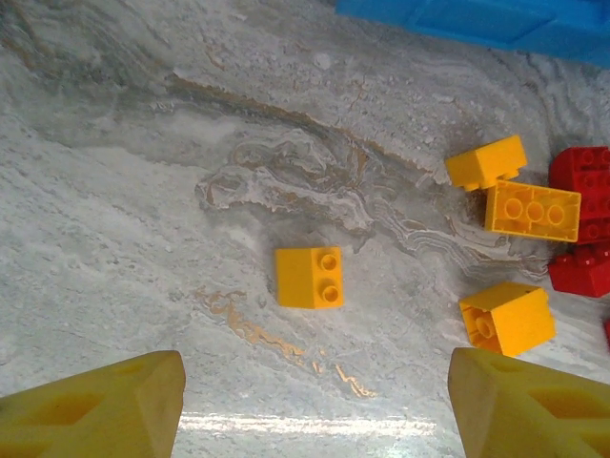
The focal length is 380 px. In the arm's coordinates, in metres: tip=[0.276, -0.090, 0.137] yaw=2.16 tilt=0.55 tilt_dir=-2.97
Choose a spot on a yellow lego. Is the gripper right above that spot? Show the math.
Yellow lego: pixel (310, 277)
Spot straight below the gripper: (262, 300)
Error right in the picture ≈ 0.022 m
Error up in the picture ≈ 0.015 m
Picture right, in the arm's axes = (cos(yaw), sin(yaw)) = (cos(2.16), sin(2.16)) = (-0.556, 0.831)
Picture up, in the arm's axes = (-sin(yaw), cos(yaw)) = (-0.831, -0.556)
Move = error right * picture right + error up * picture up = 0.022 * (-0.556, 0.831) + 0.015 * (-0.831, -0.556) = (-0.025, 0.010) m
New position = tip + move = (0.276, -0.090) + (-0.025, 0.010) = (0.251, -0.080) m
Distance to move = sqrt((-0.025)^2 + 0.010^2) = 0.027 m
Lined up (within 0.02 m)? 0.027 >= 0.02, so no
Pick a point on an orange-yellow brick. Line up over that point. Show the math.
Orange-yellow brick: pixel (475, 169)
Spot straight below the gripper: (262, 300)
Error right in the picture ≈ 0.121 m
Error up in the picture ≈ 0.075 m
Picture right, in the arm's axes = (cos(yaw), sin(yaw)) = (cos(2.16), sin(2.16)) = (-0.556, 0.831)
Picture up, in the arm's axes = (-sin(yaw), cos(yaw)) = (-0.831, -0.556)
Move = error right * picture right + error up * picture up = 0.121 * (-0.556, 0.831) + 0.075 * (-0.831, -0.556) = (-0.130, 0.059) m
New position = tip + move = (0.276, -0.090) + (-0.130, 0.059) = (0.146, -0.031) m
Distance to move = sqrt((-0.130)^2 + 0.059^2) = 0.143 m
Lined up to begin with (within 0.02 m)? 0.143 >= 0.02, so no
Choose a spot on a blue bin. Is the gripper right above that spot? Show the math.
Blue bin: pixel (566, 29)
Spot straight below the gripper: (262, 300)
Error right in the picture ≈ 0.159 m
Error up in the picture ≈ 0.149 m
Picture right, in the arm's axes = (cos(yaw), sin(yaw)) = (cos(2.16), sin(2.16)) = (-0.556, 0.831)
Picture up, in the arm's axes = (-sin(yaw), cos(yaw)) = (-0.831, -0.556)
Move = error right * picture right + error up * picture up = 0.159 * (-0.556, 0.831) + 0.149 * (-0.831, -0.556) = (-0.212, 0.049) m
New position = tip + move = (0.276, -0.090) + (-0.212, 0.049) = (0.064, -0.041) m
Distance to move = sqrt((-0.212)^2 + 0.049^2) = 0.218 m
Lined up (within 0.02 m)? 0.218 >= 0.02, so no
